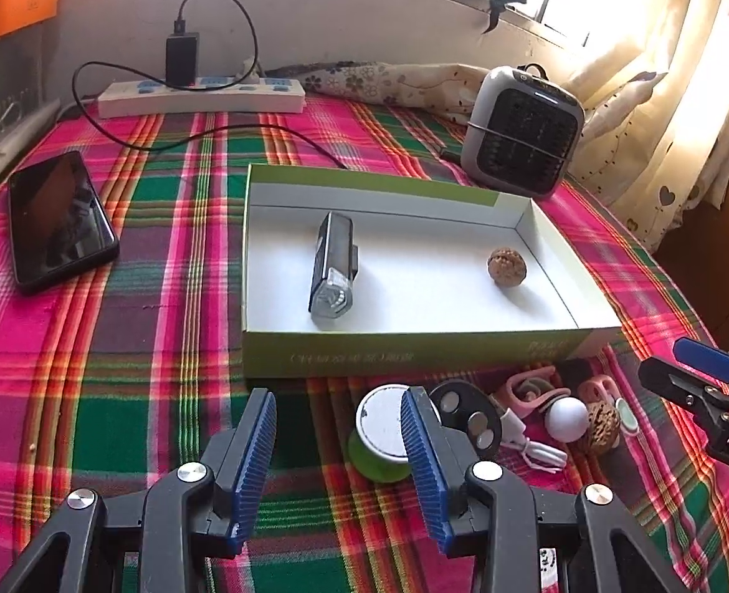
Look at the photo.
Between the surface at (341, 285) and the walnut @ (507, 265), the object deeper in the scene is the walnut @ (507, 265).
The black phone @ (58, 220) appears at a camera distance of 19.9 cm.
Measured from the camera, the green-rimmed white box @ (419, 357) is 18.7 cm away.
The white cap @ (379, 435) appears at a camera distance of 13.9 cm.
In camera coordinates, the small grey heater @ (524, 133) has a depth of 34.4 cm.
The estimated distance from the black disc @ (465, 418) to the black phone @ (58, 220) is 28.0 cm.
The distance between the camera and the black disc @ (465, 418) comes out to 16.4 cm.
The camera sees the black bike light @ (333, 267) at a depth of 20.0 cm.
